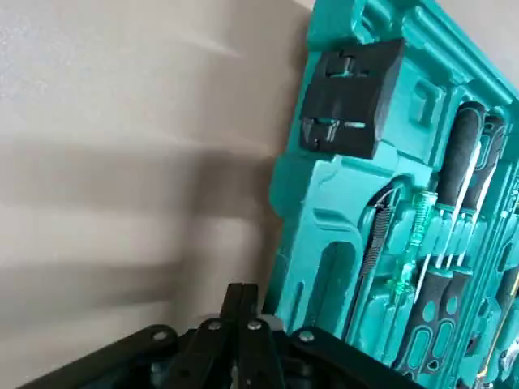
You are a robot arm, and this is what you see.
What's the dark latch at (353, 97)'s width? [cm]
3.6 cm

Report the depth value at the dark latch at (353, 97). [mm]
127 mm

